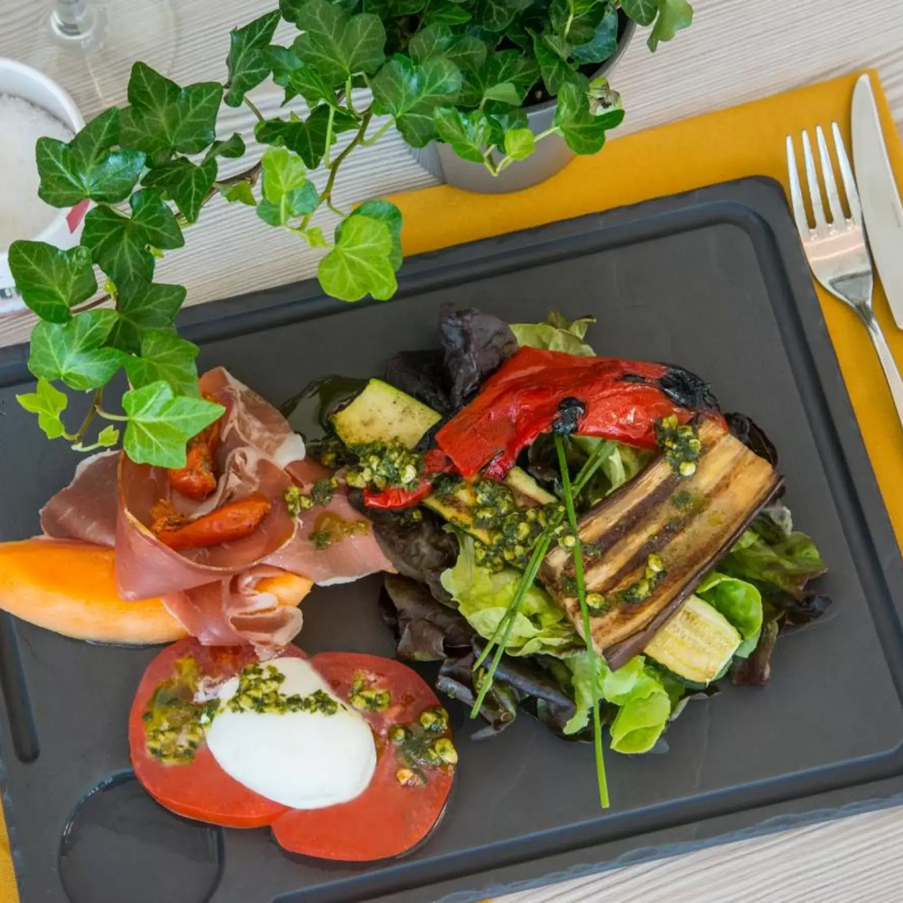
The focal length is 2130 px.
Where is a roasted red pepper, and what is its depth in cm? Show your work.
Pixel: (566, 407)
Edges: (441, 429), (702, 382)
Span in the image = sqrt((702 - 441)^2 + (429 - 382)^2) = 265 px
True span: about 8.9 cm
Distance = focal length * true span / span in the image = 2130 * 8.9 / 265 = 71.5 cm
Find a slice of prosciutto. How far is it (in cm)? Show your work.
Pixel: (233, 562)
Edges: (46, 504), (378, 547)
Span in the image = sqrt((378 - 46)^2 + (547 - 504)^2) = 335 px
True span: about 11.6 cm
Distance = focal length * true span / span in the image = 2130 * 11.6 / 335 = 73.8 cm
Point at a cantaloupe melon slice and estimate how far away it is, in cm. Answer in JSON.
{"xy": [86, 593], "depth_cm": 73.8}
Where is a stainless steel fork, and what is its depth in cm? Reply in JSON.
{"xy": [855, 290], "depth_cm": 78.5}
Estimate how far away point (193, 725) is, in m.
0.733
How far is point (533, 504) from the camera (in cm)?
72.4
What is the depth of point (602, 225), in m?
0.783
